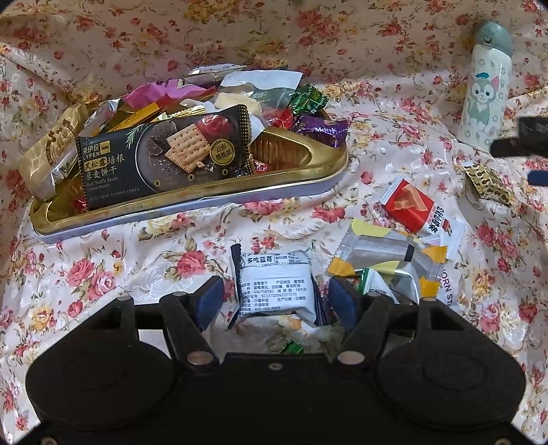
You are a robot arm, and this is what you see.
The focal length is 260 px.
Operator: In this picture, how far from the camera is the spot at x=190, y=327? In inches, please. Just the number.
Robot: 2.9
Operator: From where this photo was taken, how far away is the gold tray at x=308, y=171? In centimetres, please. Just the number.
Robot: 17.8
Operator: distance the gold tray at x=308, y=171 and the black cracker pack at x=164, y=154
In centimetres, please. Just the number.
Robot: 10.3
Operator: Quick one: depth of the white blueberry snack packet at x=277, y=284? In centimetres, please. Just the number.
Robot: 13.9
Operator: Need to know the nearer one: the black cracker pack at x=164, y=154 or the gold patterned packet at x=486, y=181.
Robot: black cracker pack
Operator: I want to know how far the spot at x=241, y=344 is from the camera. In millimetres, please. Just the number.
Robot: 140
